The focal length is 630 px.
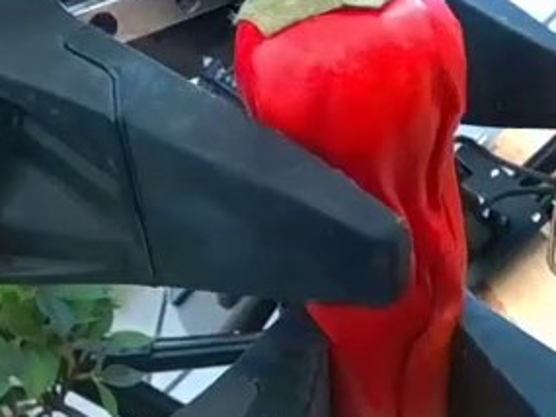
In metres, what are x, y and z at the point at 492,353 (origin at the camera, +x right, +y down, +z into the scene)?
(0.027, 0.018, 0.077)

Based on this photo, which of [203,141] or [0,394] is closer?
[203,141]

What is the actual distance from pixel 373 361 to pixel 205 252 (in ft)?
0.089

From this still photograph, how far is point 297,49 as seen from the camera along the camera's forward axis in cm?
7.5

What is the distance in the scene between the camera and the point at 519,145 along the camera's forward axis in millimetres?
705

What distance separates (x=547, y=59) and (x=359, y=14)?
4.3 centimetres

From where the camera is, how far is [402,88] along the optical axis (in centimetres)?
7.3

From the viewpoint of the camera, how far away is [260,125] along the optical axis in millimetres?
77

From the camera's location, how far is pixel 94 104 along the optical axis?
0.255 ft

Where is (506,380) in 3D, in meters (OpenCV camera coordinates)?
(0.026, 0.020, 0.071)

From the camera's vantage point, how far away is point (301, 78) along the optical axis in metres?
0.075

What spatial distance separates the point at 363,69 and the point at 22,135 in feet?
0.172

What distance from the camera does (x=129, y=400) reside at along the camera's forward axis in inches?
23.62

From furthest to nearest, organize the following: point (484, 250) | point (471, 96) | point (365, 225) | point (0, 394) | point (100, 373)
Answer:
1. point (484, 250)
2. point (100, 373)
3. point (0, 394)
4. point (471, 96)
5. point (365, 225)

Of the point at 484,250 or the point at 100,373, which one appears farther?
the point at 484,250

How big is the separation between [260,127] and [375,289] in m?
0.024

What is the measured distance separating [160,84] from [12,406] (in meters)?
0.415

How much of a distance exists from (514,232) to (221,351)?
31.3cm

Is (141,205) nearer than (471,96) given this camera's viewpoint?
Yes

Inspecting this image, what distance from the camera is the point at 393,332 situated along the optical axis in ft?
0.280

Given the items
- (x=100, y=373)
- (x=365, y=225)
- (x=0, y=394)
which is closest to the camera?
(x=365, y=225)

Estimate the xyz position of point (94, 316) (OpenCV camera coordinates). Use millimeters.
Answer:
(-132, 79, 472)

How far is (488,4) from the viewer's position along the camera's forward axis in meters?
0.103
